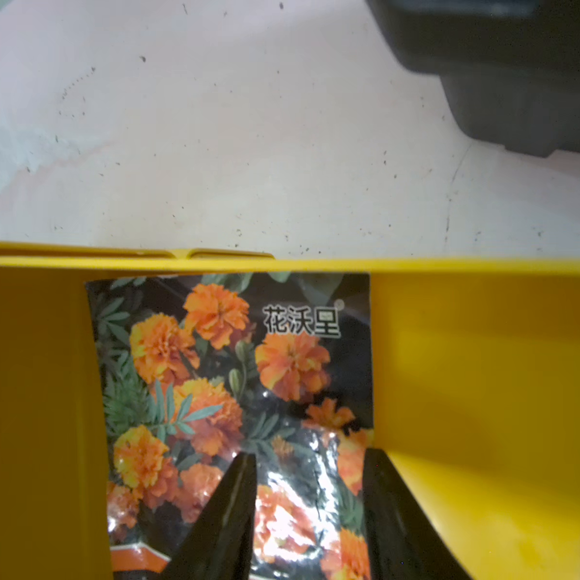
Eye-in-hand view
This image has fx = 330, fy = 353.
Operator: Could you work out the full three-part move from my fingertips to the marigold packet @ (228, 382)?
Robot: 27 mm to the left; 10 mm up; 23 mm forward
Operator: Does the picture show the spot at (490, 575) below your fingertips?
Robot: yes
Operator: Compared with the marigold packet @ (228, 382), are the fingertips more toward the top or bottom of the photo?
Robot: bottom
